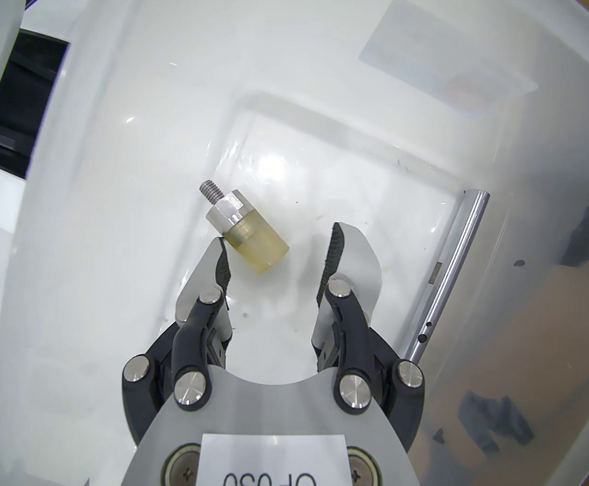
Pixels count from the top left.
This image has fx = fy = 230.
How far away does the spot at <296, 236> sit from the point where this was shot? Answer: 0.148 m.
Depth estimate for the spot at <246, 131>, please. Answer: 0.139 m.
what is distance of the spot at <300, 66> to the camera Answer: 0.137 m.
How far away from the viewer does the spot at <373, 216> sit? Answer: 0.150 m.
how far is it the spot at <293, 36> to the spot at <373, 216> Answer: 0.124 m.
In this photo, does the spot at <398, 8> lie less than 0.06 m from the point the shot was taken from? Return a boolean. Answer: False
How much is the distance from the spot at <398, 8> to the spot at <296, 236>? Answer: 0.166 m.
